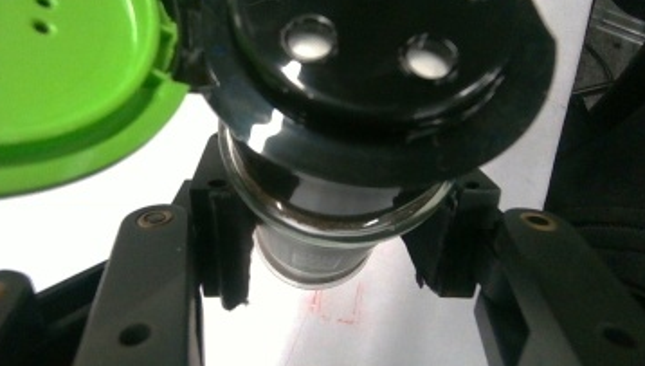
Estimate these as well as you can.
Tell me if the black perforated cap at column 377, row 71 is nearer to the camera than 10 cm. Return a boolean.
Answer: true
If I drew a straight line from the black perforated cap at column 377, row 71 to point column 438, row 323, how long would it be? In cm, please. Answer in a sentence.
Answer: I get 19.2 cm.
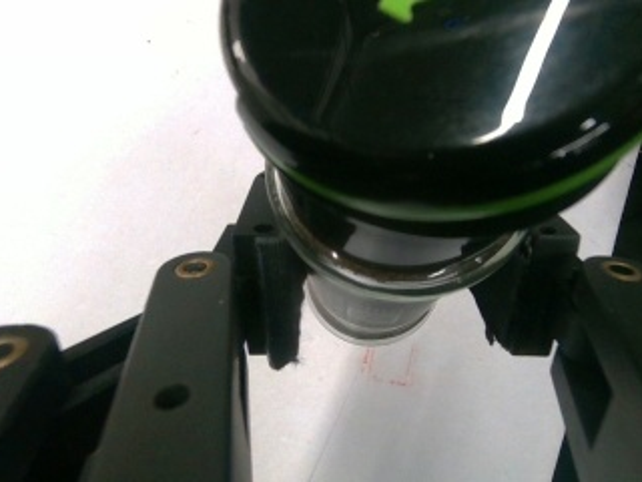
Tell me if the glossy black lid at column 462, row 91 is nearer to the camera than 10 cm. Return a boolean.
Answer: true
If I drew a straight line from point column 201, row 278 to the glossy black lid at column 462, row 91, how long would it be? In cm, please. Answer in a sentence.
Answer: I get 5.3 cm.
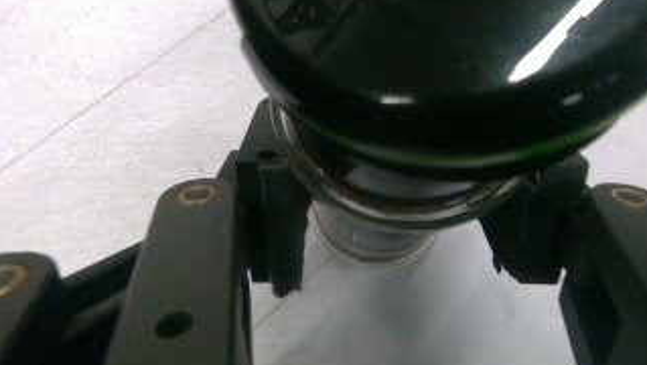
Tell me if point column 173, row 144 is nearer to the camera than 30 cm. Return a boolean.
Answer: true
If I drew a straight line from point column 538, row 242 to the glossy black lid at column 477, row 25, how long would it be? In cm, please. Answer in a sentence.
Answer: I get 5.5 cm.
